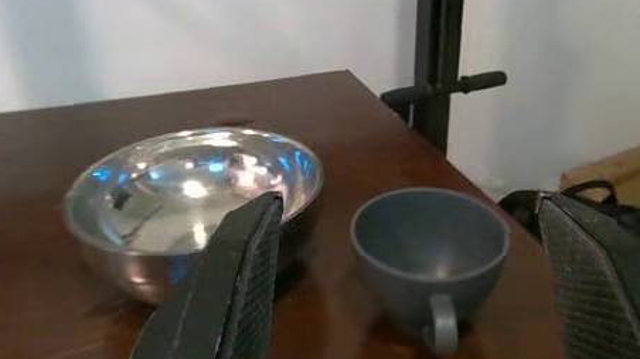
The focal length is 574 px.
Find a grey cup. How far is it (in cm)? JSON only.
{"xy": [431, 257], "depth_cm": 36.7}
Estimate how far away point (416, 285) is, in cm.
30.7
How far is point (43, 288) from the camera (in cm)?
37.9
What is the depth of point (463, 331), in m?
0.336
